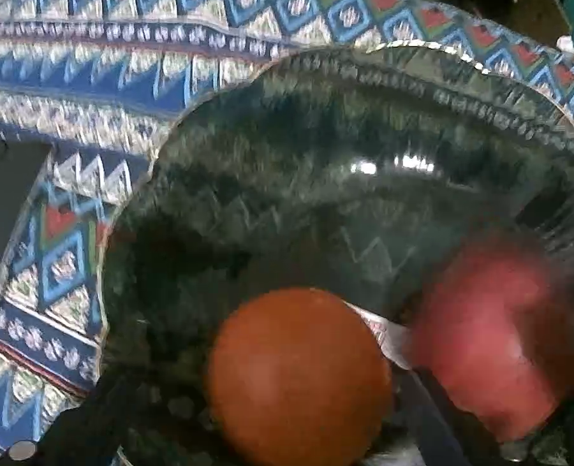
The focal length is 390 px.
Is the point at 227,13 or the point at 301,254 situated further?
the point at 227,13

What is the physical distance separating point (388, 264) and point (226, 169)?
9.3 cm

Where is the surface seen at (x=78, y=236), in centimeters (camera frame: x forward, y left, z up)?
(18.8, 11.1, 0.0)

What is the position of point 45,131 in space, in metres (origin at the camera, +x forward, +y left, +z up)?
(0.210, 0.152, 0.069)

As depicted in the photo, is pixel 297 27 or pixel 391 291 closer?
pixel 391 291

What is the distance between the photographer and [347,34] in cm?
22.6

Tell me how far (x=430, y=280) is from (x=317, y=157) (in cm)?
8.3

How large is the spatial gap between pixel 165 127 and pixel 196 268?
8.9 centimetres

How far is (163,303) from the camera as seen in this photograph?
168 mm

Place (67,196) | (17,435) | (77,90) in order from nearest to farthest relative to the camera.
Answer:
(17,435)
(67,196)
(77,90)

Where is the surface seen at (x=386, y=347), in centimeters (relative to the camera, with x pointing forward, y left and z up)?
(16.4, -4.4, -5.0)

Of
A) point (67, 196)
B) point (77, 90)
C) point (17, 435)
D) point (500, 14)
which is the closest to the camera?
point (17, 435)

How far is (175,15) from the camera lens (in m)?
0.233

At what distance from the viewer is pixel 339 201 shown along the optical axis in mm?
193

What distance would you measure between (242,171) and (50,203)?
113mm

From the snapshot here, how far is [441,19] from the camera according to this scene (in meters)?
0.227

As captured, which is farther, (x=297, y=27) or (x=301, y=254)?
(x=297, y=27)

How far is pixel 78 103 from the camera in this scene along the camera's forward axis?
0.713 feet

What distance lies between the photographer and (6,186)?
0.621ft

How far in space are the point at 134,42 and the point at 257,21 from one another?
0.084m

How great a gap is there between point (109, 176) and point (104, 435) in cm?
16.0

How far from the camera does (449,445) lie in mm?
74

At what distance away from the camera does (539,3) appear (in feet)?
1.304
